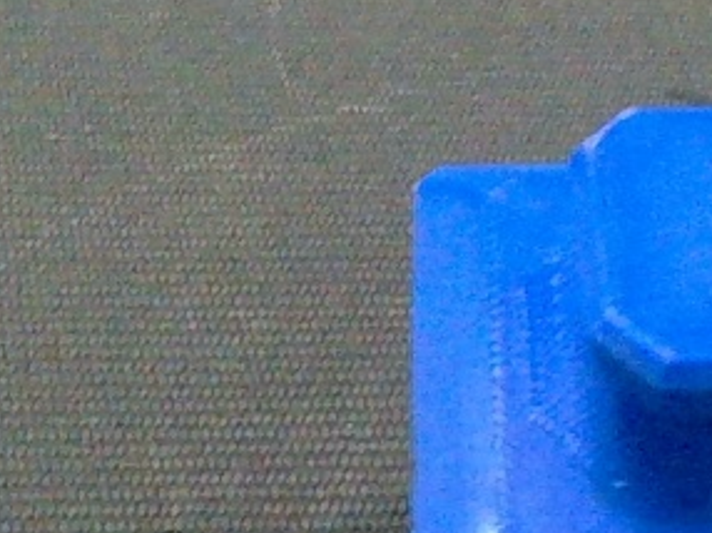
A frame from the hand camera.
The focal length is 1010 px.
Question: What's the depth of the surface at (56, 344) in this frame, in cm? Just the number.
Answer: 17.8

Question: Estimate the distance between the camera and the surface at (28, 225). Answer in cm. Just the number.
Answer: 19.6

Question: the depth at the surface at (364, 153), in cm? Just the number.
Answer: 20.0

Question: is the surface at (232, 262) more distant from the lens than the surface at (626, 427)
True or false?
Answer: true

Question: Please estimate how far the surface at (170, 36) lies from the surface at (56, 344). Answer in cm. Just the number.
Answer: 8.0

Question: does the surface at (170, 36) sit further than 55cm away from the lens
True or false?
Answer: false

